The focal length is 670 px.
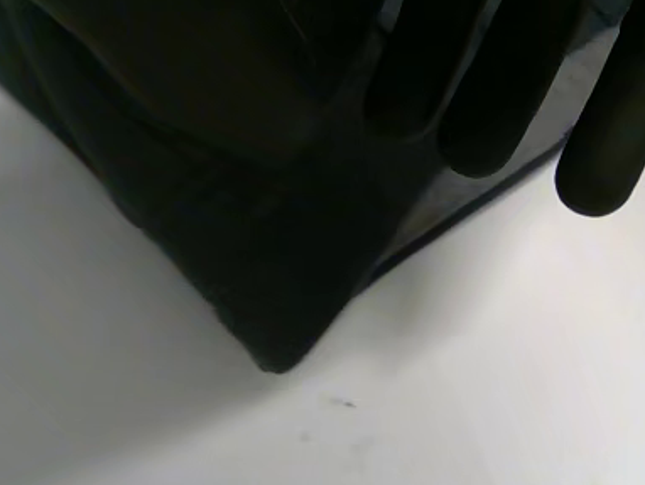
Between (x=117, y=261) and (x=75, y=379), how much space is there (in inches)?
0.97

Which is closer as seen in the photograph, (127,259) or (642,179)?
(127,259)

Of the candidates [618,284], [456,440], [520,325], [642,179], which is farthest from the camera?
[642,179]

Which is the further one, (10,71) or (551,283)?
(551,283)

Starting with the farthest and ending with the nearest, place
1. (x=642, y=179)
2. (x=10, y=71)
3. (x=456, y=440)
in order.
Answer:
(x=642, y=179)
(x=456, y=440)
(x=10, y=71)

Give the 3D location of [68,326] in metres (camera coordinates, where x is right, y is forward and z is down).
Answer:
(-0.046, 0.128, 0.015)

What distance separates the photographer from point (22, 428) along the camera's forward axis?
117 millimetres

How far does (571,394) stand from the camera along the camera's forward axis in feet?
0.68

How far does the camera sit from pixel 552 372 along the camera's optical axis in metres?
0.21

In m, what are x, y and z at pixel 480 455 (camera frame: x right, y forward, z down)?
(0.041, 0.174, 0.055)

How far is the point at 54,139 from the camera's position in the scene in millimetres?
140

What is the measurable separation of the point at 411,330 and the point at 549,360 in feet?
0.19

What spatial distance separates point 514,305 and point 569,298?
3.3 cm

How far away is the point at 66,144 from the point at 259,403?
6.7 cm

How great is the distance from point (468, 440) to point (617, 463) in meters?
0.07

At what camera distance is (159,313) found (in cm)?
13.9

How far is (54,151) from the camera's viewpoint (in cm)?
13.9

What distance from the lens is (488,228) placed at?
0.717 feet

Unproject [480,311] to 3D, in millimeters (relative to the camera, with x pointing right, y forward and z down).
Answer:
(48, 199, 21)

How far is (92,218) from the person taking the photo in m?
0.14

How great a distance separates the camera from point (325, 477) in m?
0.15

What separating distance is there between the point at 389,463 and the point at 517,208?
0.11 metres
